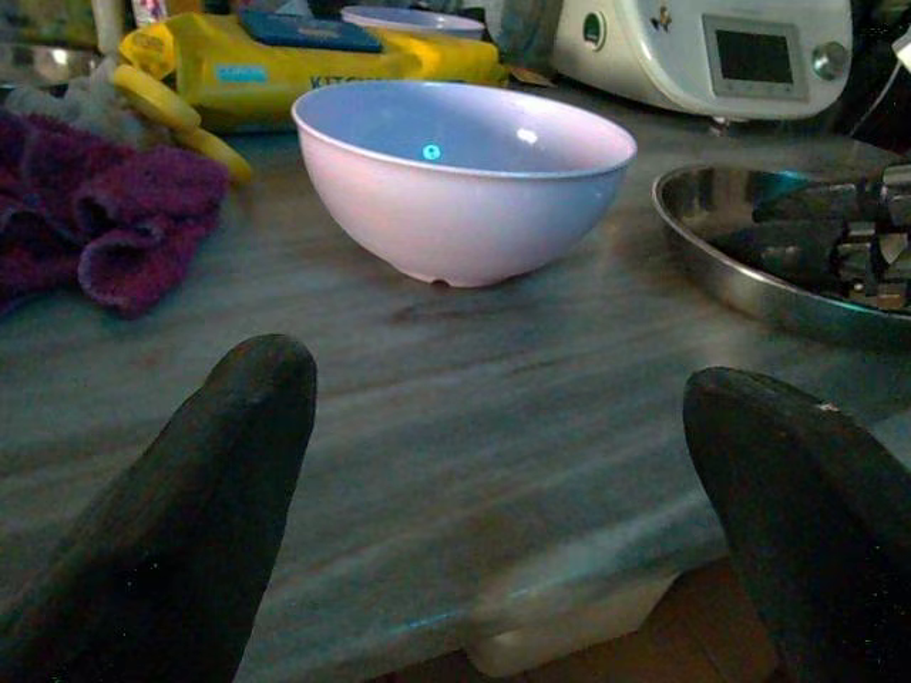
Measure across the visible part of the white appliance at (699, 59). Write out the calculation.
Actual span ≈ 30.8 cm
Edge pixels: (553, 59), (849, 59)
Apparent span = 849 − 553 = 296 px
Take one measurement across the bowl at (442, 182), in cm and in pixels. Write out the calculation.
Actual span ≈ 11.3 cm
Edge pixels: (304, 163), (607, 206)
Apparent span = √((607 − 304)² + (206 − 163)²) = 306 px
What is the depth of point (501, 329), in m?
0.220
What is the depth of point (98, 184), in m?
0.201
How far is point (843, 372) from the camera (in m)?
0.224
